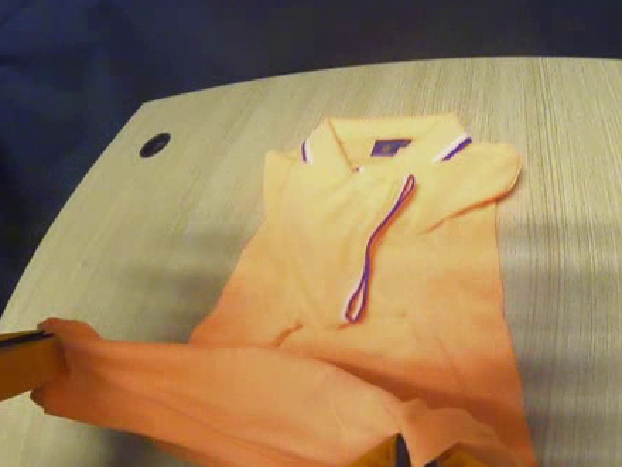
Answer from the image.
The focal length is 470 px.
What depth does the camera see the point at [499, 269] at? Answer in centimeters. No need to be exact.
Approximately 31cm.
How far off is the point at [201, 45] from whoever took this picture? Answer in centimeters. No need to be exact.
Depth: 64cm.
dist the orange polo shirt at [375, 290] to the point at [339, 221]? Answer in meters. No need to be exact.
It comes to 0.10m.
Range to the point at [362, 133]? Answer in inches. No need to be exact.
Roughly 19in.
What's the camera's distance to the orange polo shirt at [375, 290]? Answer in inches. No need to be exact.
The depth is 13in.
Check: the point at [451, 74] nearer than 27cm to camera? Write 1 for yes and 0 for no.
0
